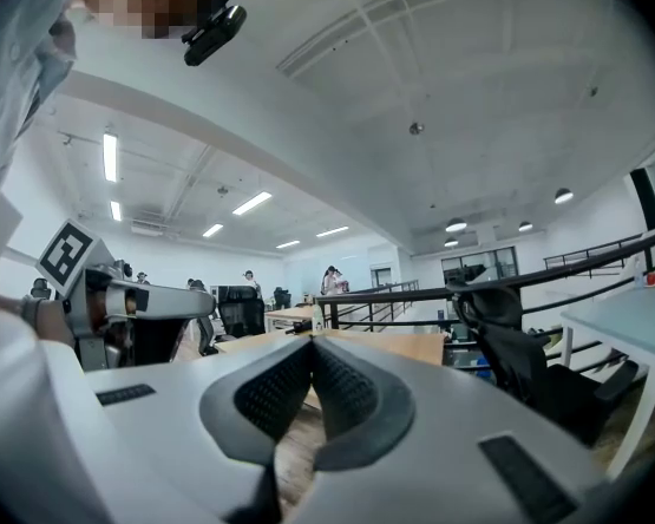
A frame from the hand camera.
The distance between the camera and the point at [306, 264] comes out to 6.25 metres.
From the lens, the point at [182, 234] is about 4.53 metres away.
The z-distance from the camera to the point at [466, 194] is 4.26 metres.
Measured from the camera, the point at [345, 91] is 1.86 metres away.
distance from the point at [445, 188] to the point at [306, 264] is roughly 4.98 metres
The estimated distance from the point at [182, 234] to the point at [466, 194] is 8.79 metres.
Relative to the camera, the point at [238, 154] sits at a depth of 1.23 metres.
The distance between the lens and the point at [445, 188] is 4.09 metres.
